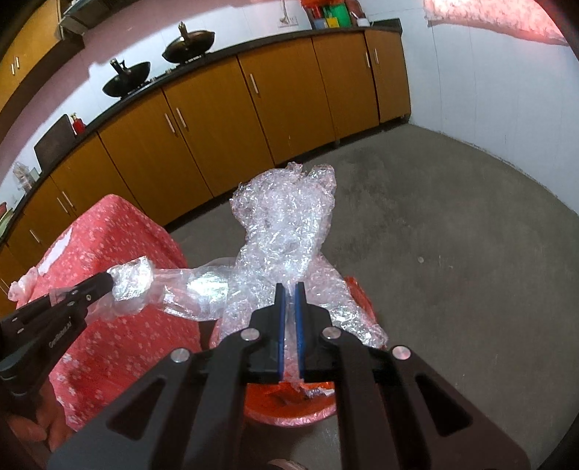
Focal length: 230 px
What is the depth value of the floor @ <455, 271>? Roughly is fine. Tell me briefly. It's about 573 mm away.
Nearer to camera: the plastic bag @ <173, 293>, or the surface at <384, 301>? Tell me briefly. Closer: the plastic bag @ <173, 293>
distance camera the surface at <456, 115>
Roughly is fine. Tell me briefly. Around 1013 mm.
